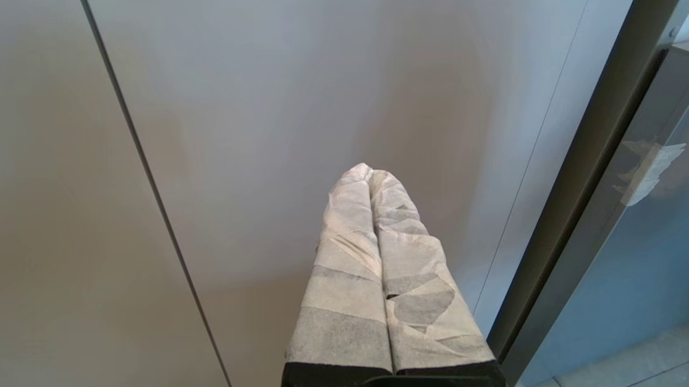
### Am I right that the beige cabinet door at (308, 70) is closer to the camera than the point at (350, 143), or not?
yes

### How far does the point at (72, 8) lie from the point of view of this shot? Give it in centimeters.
25.3 centimeters

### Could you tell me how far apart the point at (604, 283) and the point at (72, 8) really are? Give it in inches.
30.6 inches

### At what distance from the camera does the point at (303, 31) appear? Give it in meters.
0.320 meters

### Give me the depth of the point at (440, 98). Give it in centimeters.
41.6 centimeters

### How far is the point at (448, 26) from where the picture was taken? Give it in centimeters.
37.1 centimeters

